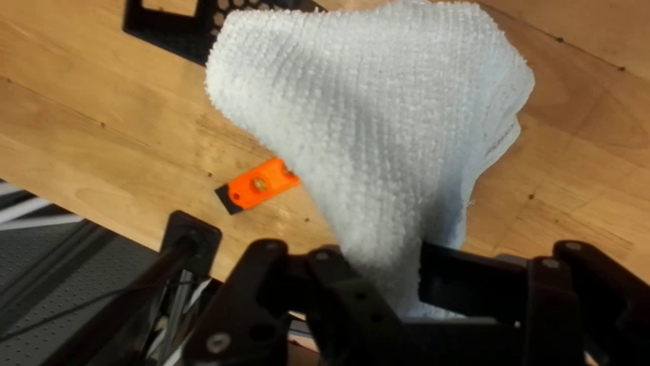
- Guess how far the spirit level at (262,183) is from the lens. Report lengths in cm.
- 47.1 centimetres
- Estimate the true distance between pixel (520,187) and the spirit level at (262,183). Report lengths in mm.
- 307 millimetres
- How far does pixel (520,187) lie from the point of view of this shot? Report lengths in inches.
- 16.9 inches
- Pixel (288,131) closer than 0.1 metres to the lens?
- No
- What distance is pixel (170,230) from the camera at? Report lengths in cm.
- 51.0 centimetres
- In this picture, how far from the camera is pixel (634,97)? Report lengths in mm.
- 380 millimetres
